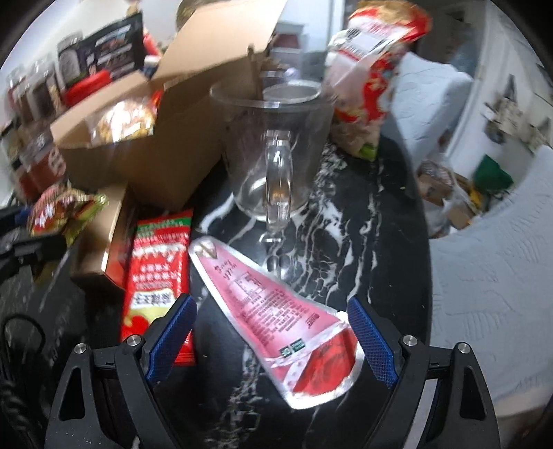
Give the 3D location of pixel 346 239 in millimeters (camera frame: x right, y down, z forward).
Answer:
(65, 4, 179)

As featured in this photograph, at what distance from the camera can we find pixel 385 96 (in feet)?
0.642

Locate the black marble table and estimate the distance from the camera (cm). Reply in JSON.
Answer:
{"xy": [345, 249], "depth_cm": 17.3}

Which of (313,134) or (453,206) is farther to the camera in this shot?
(453,206)

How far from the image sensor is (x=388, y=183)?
228 millimetres

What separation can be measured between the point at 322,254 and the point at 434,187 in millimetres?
1525

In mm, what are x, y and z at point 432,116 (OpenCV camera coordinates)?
(347, -258, 310)

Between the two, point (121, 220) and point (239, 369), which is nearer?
point (239, 369)

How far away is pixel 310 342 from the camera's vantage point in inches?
4.75

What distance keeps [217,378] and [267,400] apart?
3.6 cm

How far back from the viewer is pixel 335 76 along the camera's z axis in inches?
8.27

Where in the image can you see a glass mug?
[276,148]

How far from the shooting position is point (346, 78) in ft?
0.617

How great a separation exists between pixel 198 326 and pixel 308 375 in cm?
8.1

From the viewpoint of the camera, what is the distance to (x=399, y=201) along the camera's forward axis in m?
0.211

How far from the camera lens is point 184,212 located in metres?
0.187

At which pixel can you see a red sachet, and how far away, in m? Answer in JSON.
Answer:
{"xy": [159, 272], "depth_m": 0.145}

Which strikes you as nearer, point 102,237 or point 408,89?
point 102,237

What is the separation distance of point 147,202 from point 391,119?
19.18 inches

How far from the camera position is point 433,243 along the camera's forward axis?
0.424m
